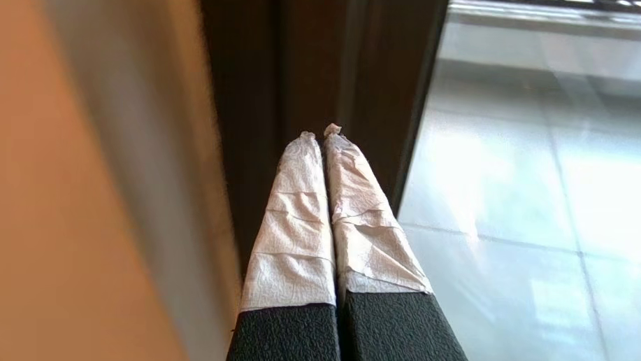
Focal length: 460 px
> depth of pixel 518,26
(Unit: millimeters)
Maybe 1985mm.
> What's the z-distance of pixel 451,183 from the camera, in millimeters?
Depth: 1630mm.
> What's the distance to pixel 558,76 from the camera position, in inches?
Maybe 83.0in.
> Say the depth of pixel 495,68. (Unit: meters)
Maybe 2.118m.
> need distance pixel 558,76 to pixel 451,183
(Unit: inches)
Looks like 35.5in.
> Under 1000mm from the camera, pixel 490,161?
No.
